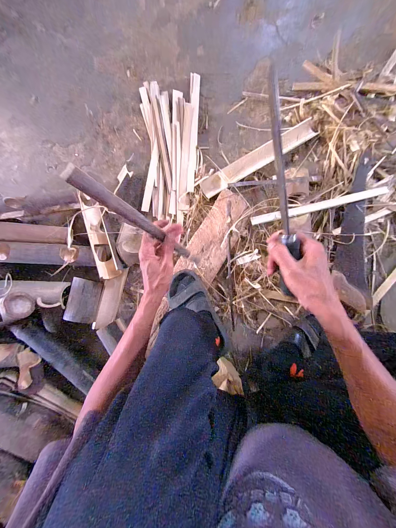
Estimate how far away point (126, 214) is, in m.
0.37
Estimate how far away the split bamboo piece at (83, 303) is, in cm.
63.7
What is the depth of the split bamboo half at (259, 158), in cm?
64.4
